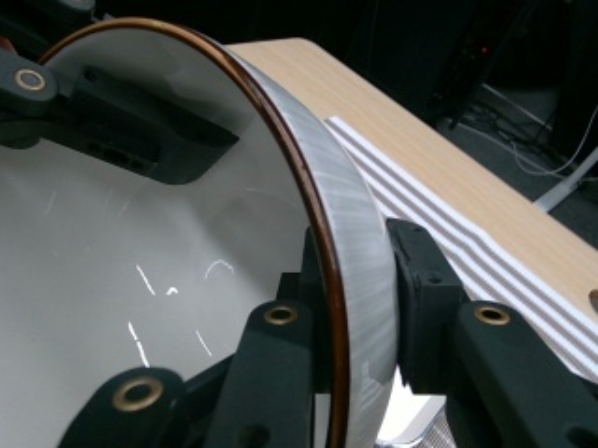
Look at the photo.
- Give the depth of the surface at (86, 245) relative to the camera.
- The estimated depth of the surface at (86, 245) from the camera is 5.8 inches.
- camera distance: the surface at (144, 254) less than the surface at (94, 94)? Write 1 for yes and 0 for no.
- 0
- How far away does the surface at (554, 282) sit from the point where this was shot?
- The estimated depth of the surface at (554, 282) from the camera is 15.5 inches.
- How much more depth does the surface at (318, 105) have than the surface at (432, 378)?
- From the camera, the surface at (318, 105) is more distant than the surface at (432, 378) by 17.2 inches.
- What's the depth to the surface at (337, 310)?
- The distance from the camera to the surface at (337, 310) is 2.4 inches.
